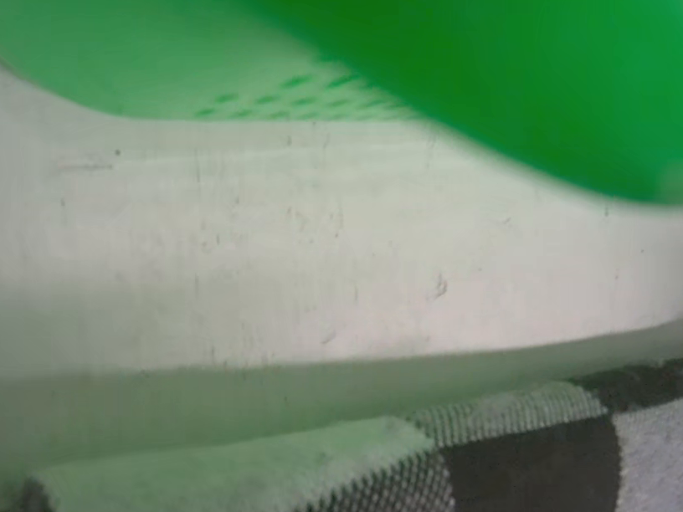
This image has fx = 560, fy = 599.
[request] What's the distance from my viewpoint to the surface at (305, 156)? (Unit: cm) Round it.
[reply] 14 cm
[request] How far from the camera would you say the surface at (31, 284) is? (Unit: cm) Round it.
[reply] 9 cm
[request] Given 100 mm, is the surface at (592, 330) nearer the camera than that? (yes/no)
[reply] No
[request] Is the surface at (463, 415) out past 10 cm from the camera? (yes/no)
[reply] Yes
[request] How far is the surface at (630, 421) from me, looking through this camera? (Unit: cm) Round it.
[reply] 19 cm
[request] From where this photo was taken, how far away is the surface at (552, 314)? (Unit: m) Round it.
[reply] 0.22 m
